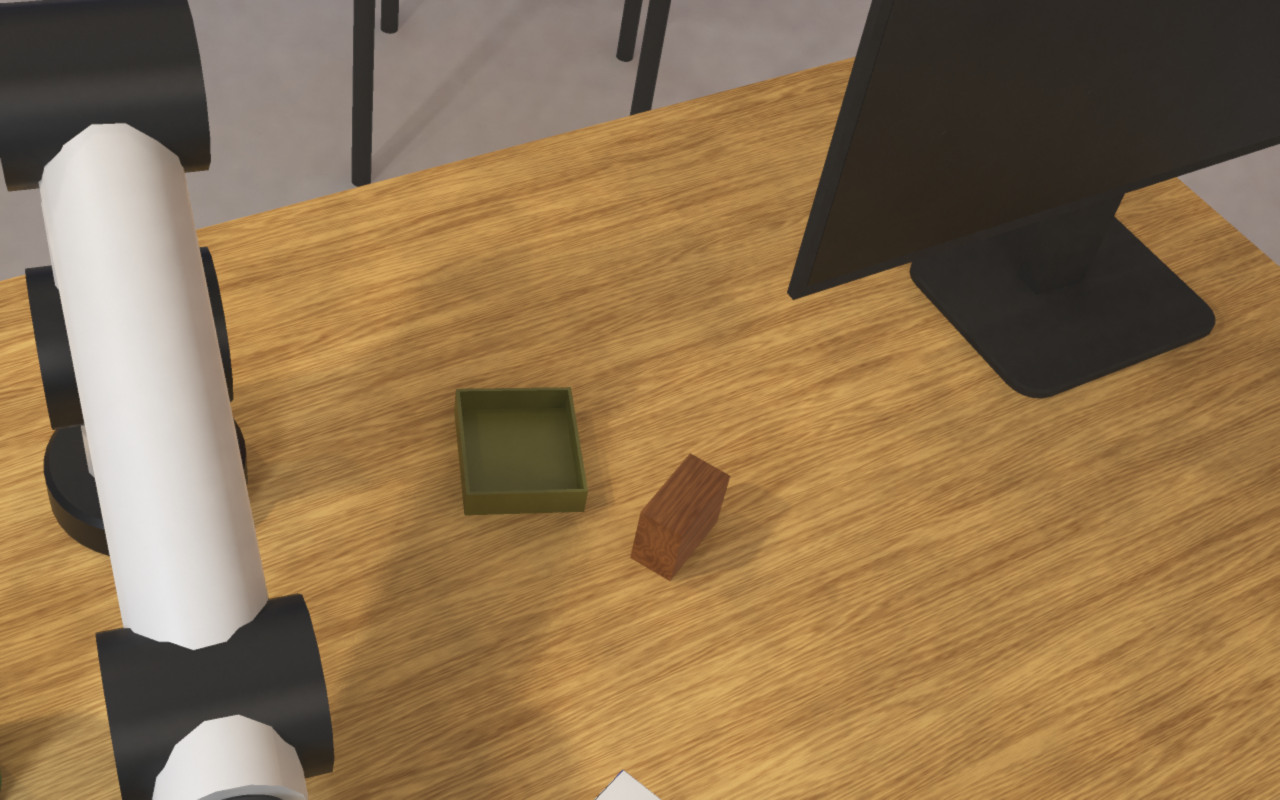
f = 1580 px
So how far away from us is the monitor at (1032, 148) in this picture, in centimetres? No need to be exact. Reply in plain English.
It's about 111 centimeters away.

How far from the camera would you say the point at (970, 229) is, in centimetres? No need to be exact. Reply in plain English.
Maybe 115 centimeters.

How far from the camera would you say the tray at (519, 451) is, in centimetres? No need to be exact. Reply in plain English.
Depth: 111 centimeters.

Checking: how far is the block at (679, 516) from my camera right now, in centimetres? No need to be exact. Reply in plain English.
103 centimeters, roughly.

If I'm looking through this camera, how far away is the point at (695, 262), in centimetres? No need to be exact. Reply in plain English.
The point at (695, 262) sits about 128 centimeters away.

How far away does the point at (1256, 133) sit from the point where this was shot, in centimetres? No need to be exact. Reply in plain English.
Roughly 127 centimeters.

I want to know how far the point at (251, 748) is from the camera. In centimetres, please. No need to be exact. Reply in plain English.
77 centimeters or so.

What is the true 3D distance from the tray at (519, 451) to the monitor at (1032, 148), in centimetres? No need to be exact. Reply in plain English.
About 42 centimeters, straight-line.

